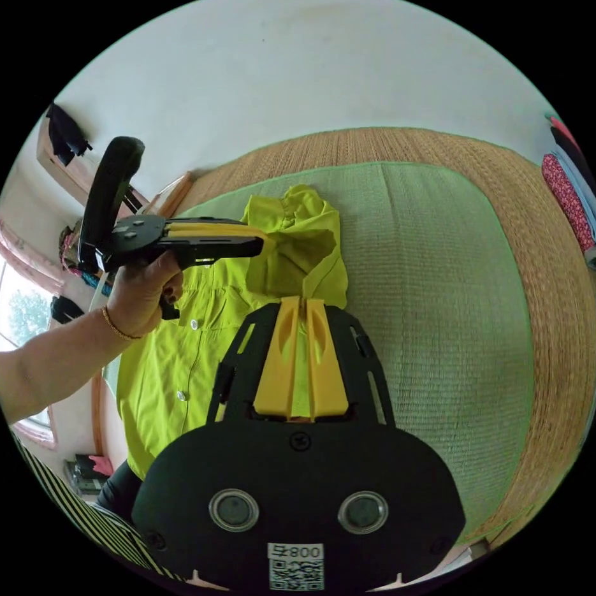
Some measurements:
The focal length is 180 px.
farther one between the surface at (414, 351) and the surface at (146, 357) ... the surface at (146, 357)
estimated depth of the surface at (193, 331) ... 29.9 centimetres
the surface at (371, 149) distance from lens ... 35.0 centimetres
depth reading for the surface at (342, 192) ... 30.9 centimetres
